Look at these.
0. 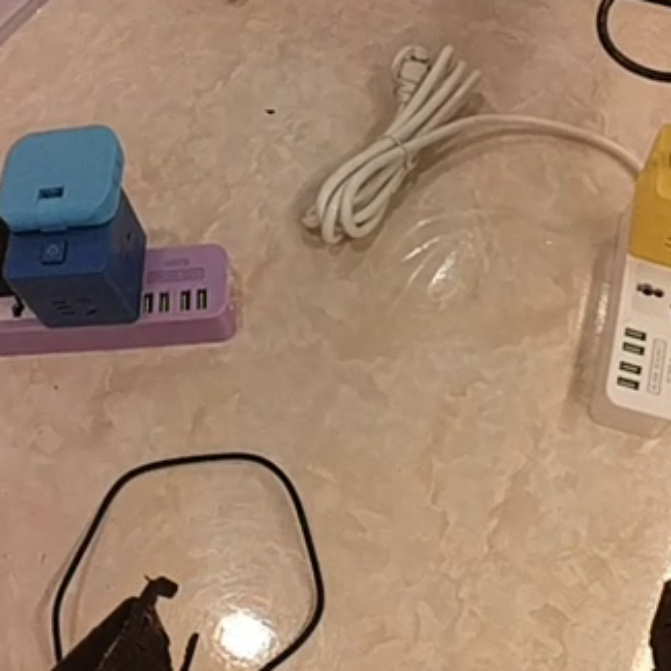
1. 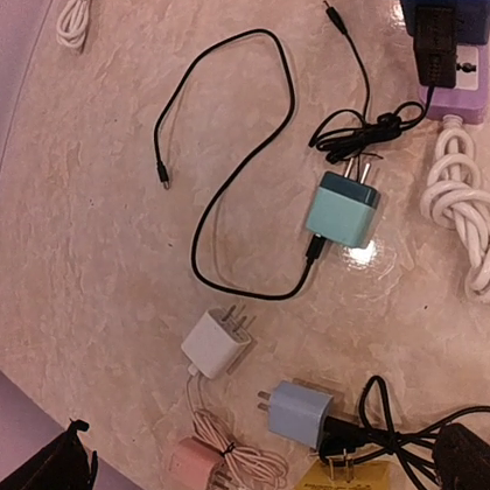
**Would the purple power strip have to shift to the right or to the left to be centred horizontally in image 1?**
left

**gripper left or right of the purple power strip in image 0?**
right

